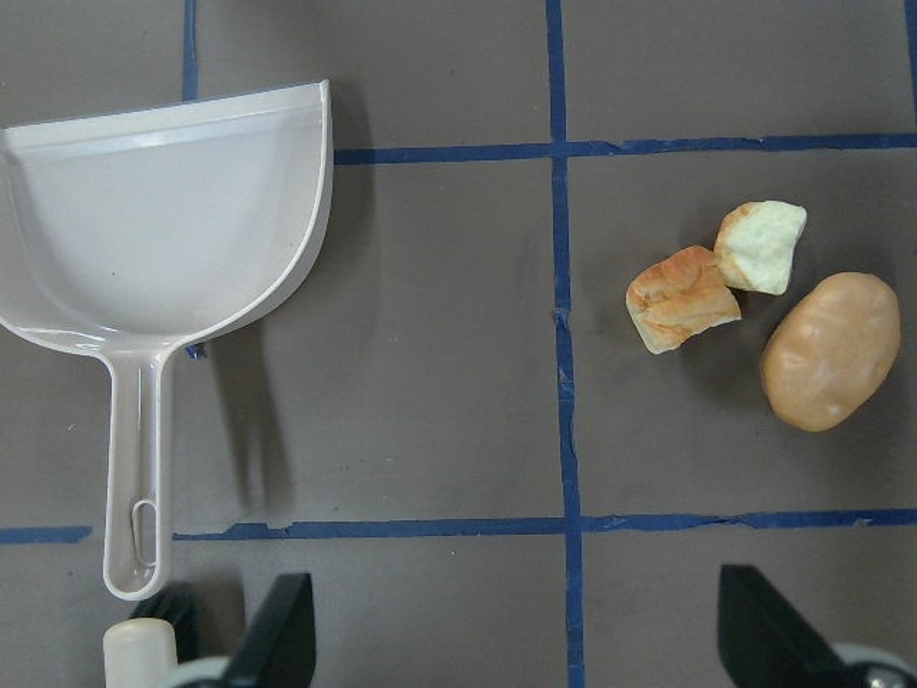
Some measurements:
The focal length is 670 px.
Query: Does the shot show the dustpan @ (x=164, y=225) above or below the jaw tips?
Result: above
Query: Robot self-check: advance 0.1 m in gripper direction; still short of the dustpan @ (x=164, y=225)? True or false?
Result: true
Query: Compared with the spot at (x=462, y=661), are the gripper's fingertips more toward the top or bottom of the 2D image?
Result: top
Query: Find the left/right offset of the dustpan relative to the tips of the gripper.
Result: left 0.20 m
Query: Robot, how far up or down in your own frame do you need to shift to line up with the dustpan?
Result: up 0.11 m
